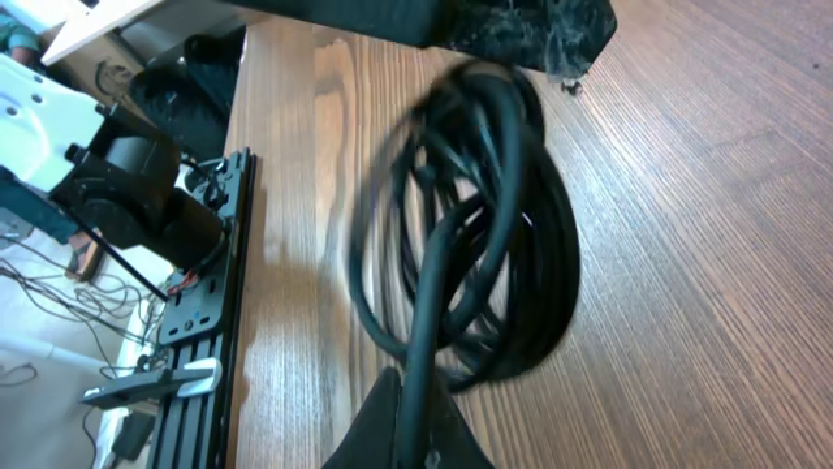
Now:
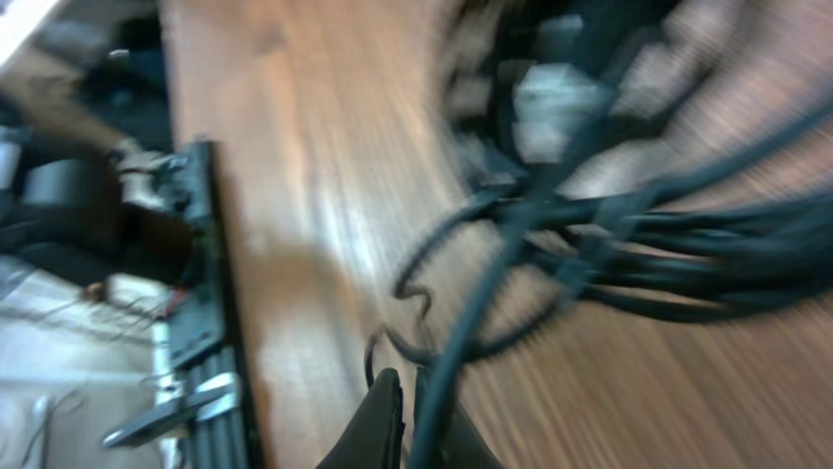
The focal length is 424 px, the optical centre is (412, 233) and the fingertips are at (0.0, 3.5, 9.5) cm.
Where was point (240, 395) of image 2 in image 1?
[219, 381]
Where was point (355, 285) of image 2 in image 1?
[349, 306]
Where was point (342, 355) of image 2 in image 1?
[323, 365]
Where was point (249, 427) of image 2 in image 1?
[221, 413]
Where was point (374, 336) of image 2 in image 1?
[354, 356]
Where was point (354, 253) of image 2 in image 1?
[356, 279]
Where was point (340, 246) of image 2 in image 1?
[345, 271]
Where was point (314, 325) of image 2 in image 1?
[304, 334]
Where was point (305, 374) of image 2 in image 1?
[284, 376]
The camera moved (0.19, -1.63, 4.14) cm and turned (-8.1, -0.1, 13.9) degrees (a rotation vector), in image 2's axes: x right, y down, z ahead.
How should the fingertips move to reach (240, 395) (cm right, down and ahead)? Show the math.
In image 1: (219, 381)
Lens distortion: small
With the camera's turn undone = (219, 381) rotated by (8.1, 0.1, -13.9) degrees = (261, 356)
Shift in y = 356 - 395 = -39 px
Pixels from centre = 356 - 233 = 123 px
Depth = (focal length × move down - pixels from centre × move ahead) / shift = (424 × (-1.63) - 123 × 4.14) / (-39) = (-691.12 - 509.22) / (-39) = -1200.34 / (-39) = 30.8 cm
Right of the camera ≈ -12.6 cm
Down from the camera ≈ 11.9 cm
From the fingertips = (right, down, depth) - fingertips = (-12.6, 11.9, 30.8) - (0.0, 3.5, 9.5) = (-12.6, 8.4, 21.3) cm
Between the fingers? no
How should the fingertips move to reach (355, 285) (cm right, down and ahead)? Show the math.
In image 1: (349, 306)
Lens distortion: small
With the camera's turn undone = (349, 306) rotated by (8.1, 0.1, -13.9) degrees = (363, 259)
Shift in y = 259 - 285 = -26 px
Pixels from centre = 259 - 233 = 26 px
Depth = (focal length × move down - pixels from centre × move ahead) / shift = (424 × (-1.63) - 26 × 4.14) / (-26) = (-691.12 - 107.64) / (-26) = -798.76 / (-26) = 30.7 cm
Right of the camera = (x - centre x) × depth / focal length = (355 - 412) × 30.7 / 424 = -4.1 cm
Down from the camera = (y - centre y) × depth / focal length = (285 - 233) × 30.7 / 424 = 3.8 cm
From the fingertips = (right, down, depth) - fingertips = (-4.1, 3.8, 30.7) - (0.0, 3.5, 9.5) = (-4.1, 0.3, 21.2) cm
Between the fingers? no
